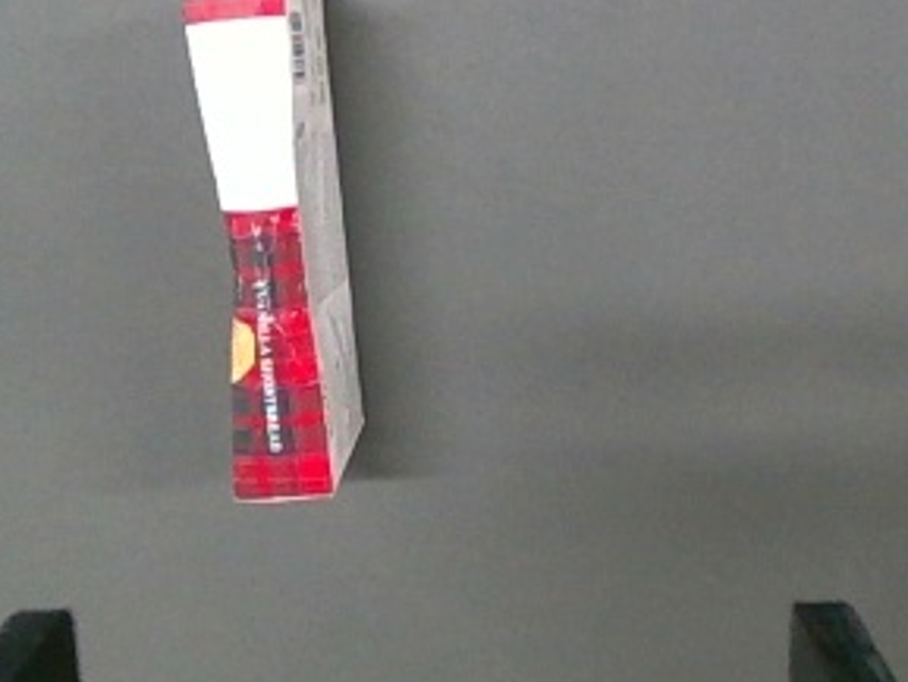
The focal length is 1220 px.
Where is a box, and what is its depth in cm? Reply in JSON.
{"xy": [259, 14], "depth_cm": 43.3}
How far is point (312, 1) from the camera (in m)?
0.488
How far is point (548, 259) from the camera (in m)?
0.533
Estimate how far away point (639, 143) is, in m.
0.523
